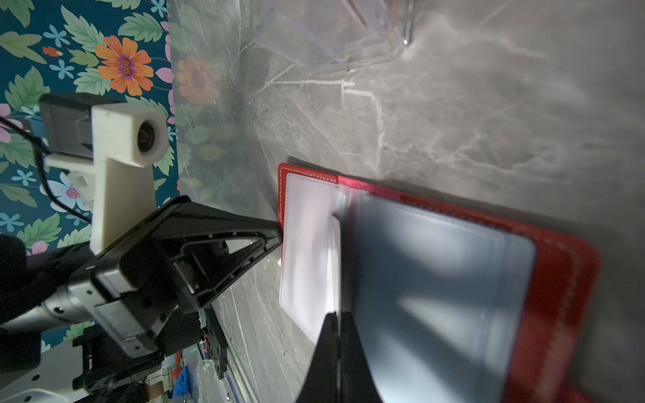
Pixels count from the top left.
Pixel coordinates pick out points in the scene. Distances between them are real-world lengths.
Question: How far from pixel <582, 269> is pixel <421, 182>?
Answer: approximately 2.0 in

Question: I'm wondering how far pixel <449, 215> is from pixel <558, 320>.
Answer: approximately 1.5 in

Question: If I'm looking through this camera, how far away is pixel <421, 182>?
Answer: approximately 3.6 in

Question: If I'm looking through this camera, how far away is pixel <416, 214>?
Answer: approximately 3.6 in

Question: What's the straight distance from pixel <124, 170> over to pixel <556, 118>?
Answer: approximately 8.0 in

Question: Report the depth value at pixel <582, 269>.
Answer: approximately 2.2 in

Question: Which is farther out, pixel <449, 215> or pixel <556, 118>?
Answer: pixel <449, 215>

